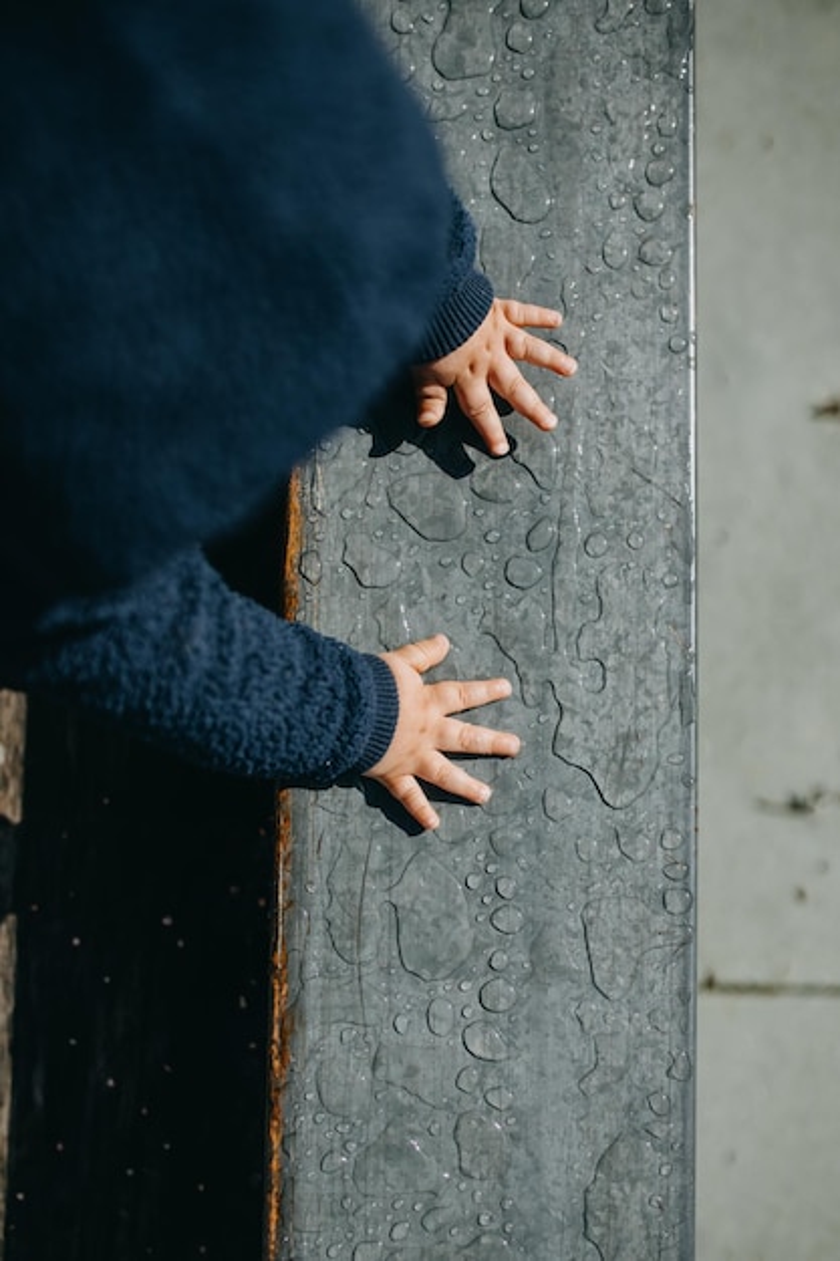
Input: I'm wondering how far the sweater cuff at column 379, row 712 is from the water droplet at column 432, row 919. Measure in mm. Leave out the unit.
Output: 139
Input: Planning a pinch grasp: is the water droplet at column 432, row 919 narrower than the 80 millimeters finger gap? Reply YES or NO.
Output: YES
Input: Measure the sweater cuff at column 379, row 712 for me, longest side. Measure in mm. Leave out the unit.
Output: 53
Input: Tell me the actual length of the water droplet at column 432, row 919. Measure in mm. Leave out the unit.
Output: 66
